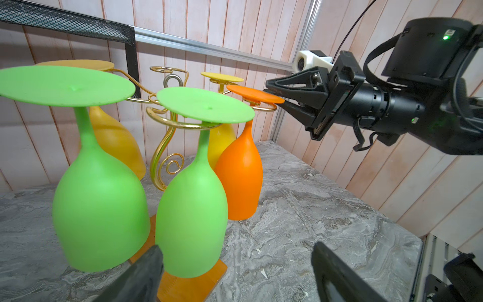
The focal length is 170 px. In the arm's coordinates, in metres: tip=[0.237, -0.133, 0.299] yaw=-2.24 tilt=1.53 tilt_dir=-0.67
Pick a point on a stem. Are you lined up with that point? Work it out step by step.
Stem: pixel (86, 131)
Going straight down, the gripper lands: below the image
Gap right in the image ~ -0.129 m
Gap up in the image ~ 0.071 m
Image right, in the arm's axes = (cos(yaw), sin(yaw)) = (cos(-2.24), sin(-2.24)) = (-0.620, -0.784)
Image up, in the arm's axes = (-sin(yaw), cos(yaw)) = (0.784, -0.620)
Move = gap right * image right + gap up * image up = -0.129 * (-0.620, -0.784) + 0.071 * (0.784, -0.620) = (0.136, 0.057) m
New position = tip + move = (0.237, -0.133) + (0.136, 0.057) = (0.373, -0.076) m
Distance to move = sqrt(0.136**2 + 0.057**2) = 0.147 m
Lined up (within 0.02 m)? 0.147 >= 0.02, so no
